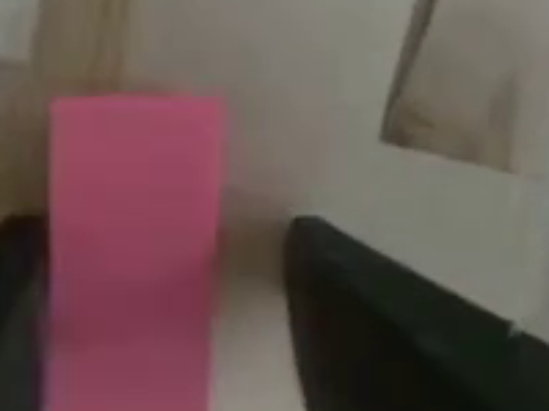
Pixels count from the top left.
Operator: Of the spot at pixel (296, 199) and the spot at pixel (520, 382), which sits deeper in the scene?
Robot: the spot at pixel (296, 199)
Operator: distance camera the spot at pixel (497, 186)
Robot: 4.4 inches
Operator: Is the camera more than 8.2 inches away from the spot at pixel (117, 271)? True or false?
Robot: false
Operator: the depth at the spot at pixel (528, 111)?
Robot: 4.4 inches
Operator: Is the spot at pixel (340, 329) less than 5 inches away from where the picture was taken? True or false?
Robot: true
Operator: Find the distance between the spot at pixel (335, 208) and the spot at pixel (117, 271).
Robot: 1.1 inches
